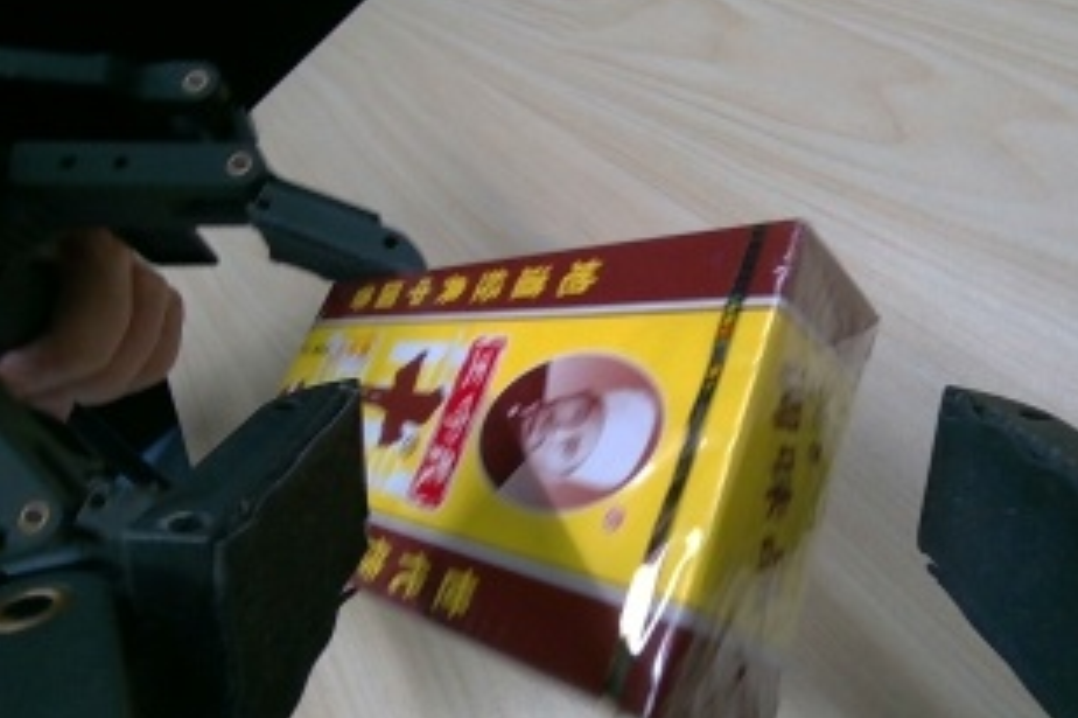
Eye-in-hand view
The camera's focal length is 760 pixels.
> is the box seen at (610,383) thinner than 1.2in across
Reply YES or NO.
NO
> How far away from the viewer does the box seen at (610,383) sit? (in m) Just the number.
0.10
